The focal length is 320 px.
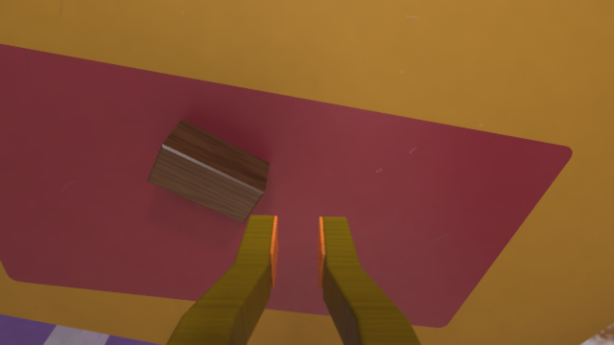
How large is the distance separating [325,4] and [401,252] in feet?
0.79

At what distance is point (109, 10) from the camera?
208 mm

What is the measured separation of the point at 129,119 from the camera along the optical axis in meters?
0.25

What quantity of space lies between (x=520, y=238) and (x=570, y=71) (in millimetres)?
166

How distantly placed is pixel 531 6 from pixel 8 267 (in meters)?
0.52

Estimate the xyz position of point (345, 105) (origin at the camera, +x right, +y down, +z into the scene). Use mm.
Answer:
(29, -50, 244)

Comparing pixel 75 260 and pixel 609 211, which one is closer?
pixel 609 211

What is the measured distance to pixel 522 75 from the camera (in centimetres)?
23.2

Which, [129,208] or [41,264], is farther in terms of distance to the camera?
[41,264]

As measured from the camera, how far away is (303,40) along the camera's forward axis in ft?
0.72

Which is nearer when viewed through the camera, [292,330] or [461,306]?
[461,306]

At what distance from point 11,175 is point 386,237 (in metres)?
0.34

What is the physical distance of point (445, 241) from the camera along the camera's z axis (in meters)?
0.32

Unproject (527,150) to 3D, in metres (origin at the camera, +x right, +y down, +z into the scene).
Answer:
(0.181, -0.018, 0.265)

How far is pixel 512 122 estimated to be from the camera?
0.825ft

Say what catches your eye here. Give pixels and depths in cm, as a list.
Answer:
- block (210, 172): 22.4 cm

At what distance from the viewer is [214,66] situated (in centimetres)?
22.7

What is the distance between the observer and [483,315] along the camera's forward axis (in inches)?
15.41
